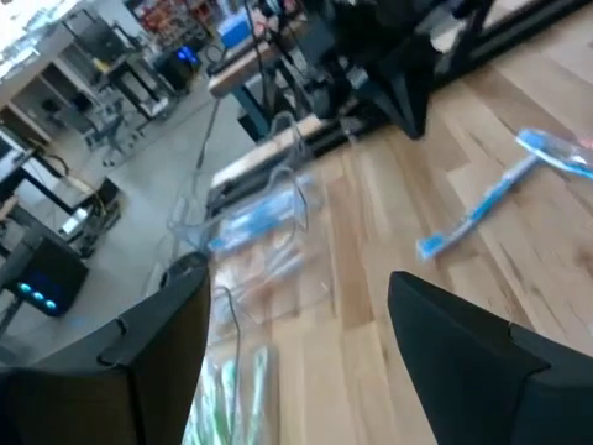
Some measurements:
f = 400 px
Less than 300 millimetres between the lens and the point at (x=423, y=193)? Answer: No
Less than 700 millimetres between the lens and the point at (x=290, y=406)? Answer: Yes
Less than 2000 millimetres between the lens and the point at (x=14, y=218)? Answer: No
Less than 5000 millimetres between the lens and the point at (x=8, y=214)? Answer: Yes
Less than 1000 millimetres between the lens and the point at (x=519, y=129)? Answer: Yes
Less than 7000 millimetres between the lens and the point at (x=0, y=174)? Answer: Yes
